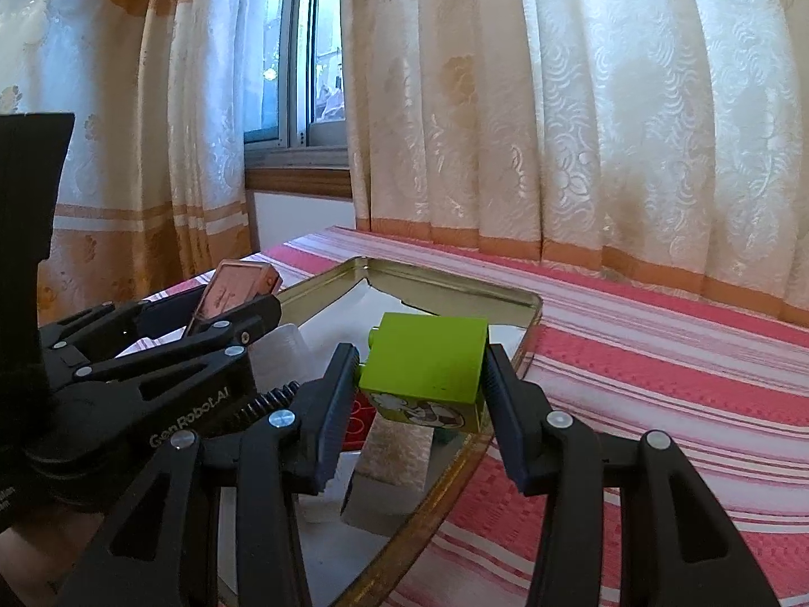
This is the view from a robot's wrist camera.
(1) If the photo is rotated 90 degrees clockwise, which ends up farther left: the beige block at <397, 467> or the lime-green toy brick at <425, 363>?
Solution: The beige block.
(2) Picture a shutter sliding up over the image from the bottom. Which gets covered first: the beige block at <397, 467> or the lime-green toy brick at <425, 363>?
Solution: The beige block.
